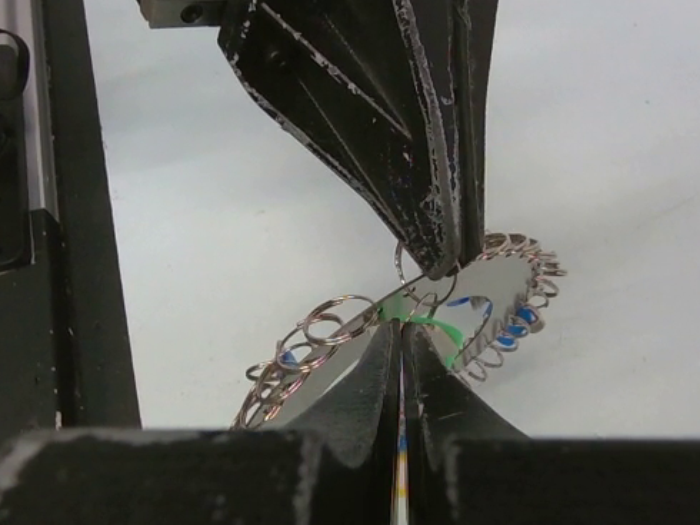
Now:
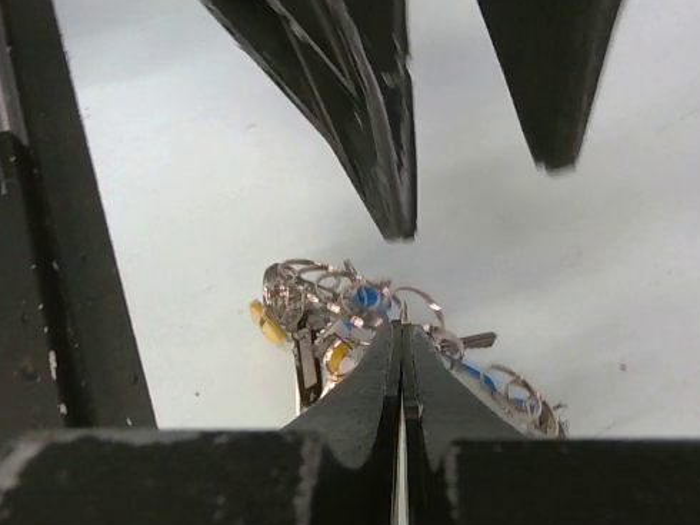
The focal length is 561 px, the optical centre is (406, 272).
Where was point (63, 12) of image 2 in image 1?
[104, 108]
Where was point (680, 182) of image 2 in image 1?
[654, 275]
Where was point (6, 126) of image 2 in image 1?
[42, 204]
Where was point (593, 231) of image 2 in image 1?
[573, 317]
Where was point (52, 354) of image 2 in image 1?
[58, 414]
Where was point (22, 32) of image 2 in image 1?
[66, 124]
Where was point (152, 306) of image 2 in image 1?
[156, 373]
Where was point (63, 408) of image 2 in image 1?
hidden
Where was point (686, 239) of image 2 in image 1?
[660, 328]
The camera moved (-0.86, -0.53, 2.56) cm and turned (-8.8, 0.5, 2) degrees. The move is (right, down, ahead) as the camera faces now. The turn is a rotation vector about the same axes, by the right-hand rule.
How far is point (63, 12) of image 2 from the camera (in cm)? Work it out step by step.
Same point in image 1: (104, 108)
Lens distortion: small
With the camera's turn undone = (104, 108) rotated by (8.8, -0.5, -2) degrees = (72, 20)
Parallax in x = 72 - 63 = 9 px, too small to triangulate
Depth by eye ≈ 37.3 cm
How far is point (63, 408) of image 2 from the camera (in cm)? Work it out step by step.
Same point in image 1: hidden, so can't triangulate
Depth by eye ≈ 29.0 cm
